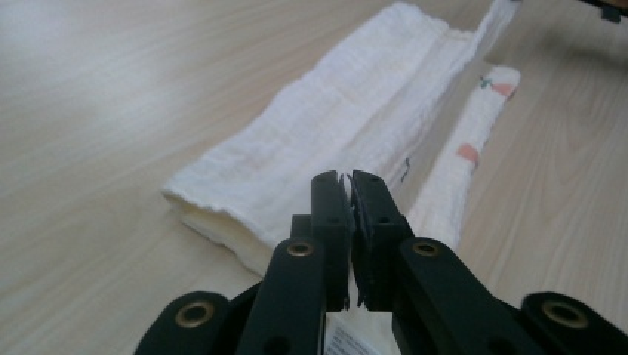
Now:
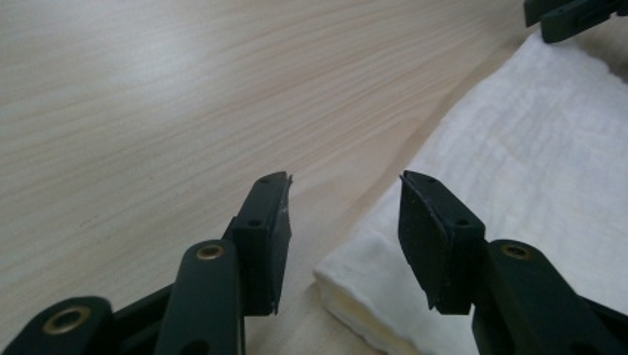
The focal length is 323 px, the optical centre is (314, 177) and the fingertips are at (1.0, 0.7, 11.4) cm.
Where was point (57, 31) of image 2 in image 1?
out of view
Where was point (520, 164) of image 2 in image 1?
[353, 104]
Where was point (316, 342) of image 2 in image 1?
[174, 251]
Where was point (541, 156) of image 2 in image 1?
[376, 96]
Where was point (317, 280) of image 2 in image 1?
[173, 204]
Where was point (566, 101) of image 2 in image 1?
[407, 57]
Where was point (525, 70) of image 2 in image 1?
[367, 35]
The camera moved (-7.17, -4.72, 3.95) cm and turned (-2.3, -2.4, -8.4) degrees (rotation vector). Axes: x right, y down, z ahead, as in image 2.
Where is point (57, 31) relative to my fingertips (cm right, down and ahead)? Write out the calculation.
Same point in image 1: out of view, so can't triangulate
Depth by eye ≈ 18.3 cm
Right of the camera ≈ -14.8 cm
Down from the camera ≈ -8.4 cm
Offset = (right, down, depth) − fingertips = (-14.8, -8.4, 18.3) − (1.0, 0.7, 11.4) = (-15.8, -9.1, 6.9) cm
Between the fingers? no
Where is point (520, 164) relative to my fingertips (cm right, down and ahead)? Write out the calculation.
Same point in image 1: (353, 104)
Lens distortion: small
Corrected for the turn = (353, 104) rotated by (2.3, 2.4, 8.4) degrees = (379, 97)
Shift in x = 379 − 520 = -141 px
Pixels from centre = 379 − 314 = 65 px
Depth = (focal length × move right − pixels from centre × move ahead) / shift = (323 × (-7.17) − 65 × 3.95) / (-141) = (-2315.91 − 256.75) / (-141) = -2572.66 / (-141) = 18.2 cm
Right of the camera = (x − centre x) × depth / focal length = (520 − 314) × 18.2 / 323 = 11.6 cm
Down from the camera = (y − centre y) × depth / focal length = (164 − 177) × 18.2 / 323 = -0.7 cm
Offset = (right, down, depth) − fingertips = (11.6, -0.7, 18.2) − (1.0, 0.7, 11.4) = (10.6, -1.4, 6.8) cm
Between the fingers? no
